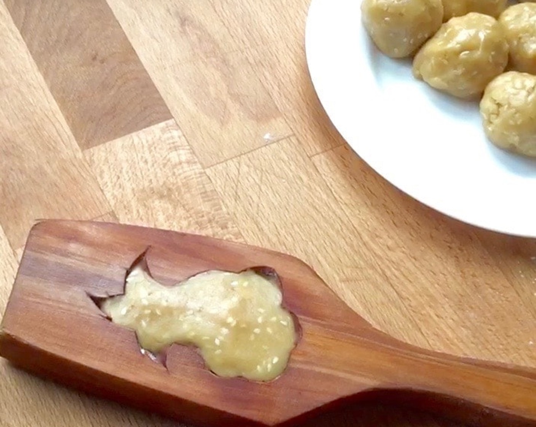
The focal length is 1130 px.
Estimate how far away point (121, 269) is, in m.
0.390
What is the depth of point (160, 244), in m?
0.396
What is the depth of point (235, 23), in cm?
47.8
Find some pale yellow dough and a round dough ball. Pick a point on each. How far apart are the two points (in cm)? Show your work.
Pale yellow dough: pixel (211, 319), depth ≈ 38.0 cm
Round dough ball: pixel (463, 55), depth ≈ 43.4 cm
Difference across the image ≈ 13.5 cm
Depth difference = 43.4 − 38.0 = 5.4 cm
Total distance = √(difference across the image² + depth difference²) = √(13.5² + 5.4²) = 14.5 cm
